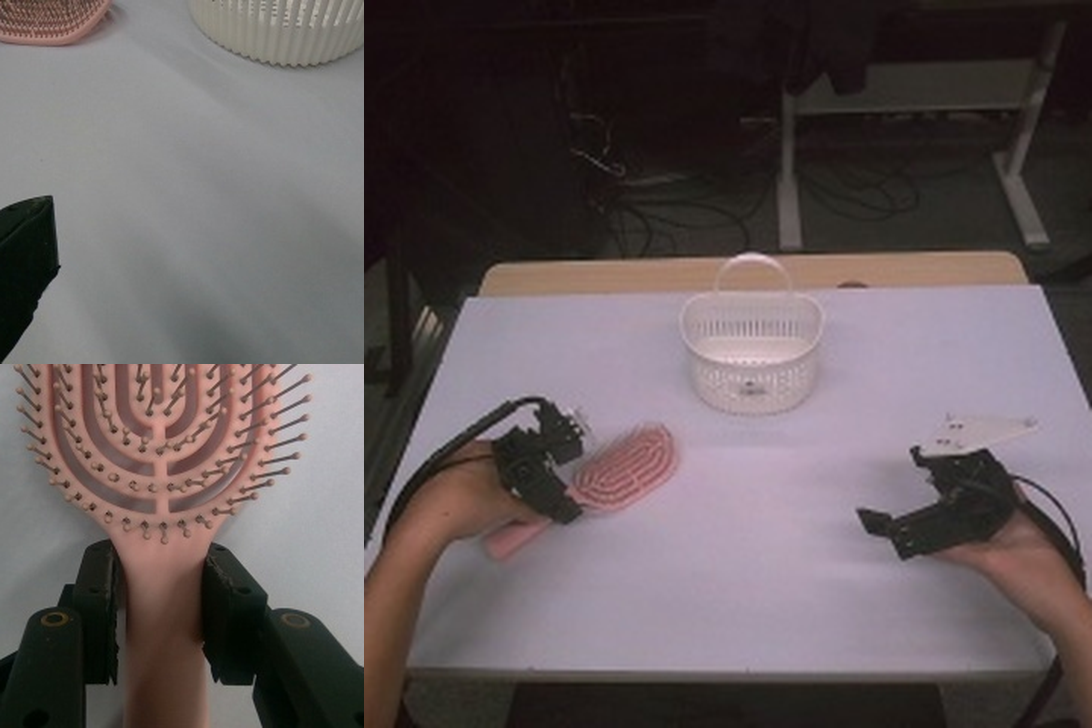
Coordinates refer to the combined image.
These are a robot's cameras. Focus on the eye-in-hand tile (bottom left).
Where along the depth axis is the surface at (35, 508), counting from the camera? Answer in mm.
101 mm
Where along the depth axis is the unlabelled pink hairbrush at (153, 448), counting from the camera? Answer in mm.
78 mm
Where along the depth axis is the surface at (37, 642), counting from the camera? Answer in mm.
59 mm
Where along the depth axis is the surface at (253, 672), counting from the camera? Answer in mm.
79 mm
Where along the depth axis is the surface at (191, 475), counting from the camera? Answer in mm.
80 mm
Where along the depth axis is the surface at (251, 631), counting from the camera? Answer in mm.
75 mm
